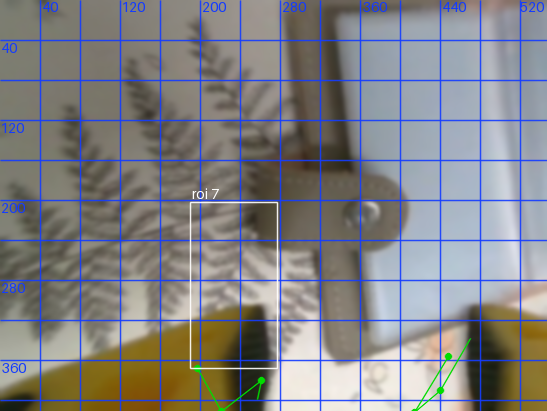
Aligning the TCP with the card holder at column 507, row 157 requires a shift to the right.
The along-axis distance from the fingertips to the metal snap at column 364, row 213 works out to 51 millimeters.
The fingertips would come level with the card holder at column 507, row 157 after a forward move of 87 millimeters.
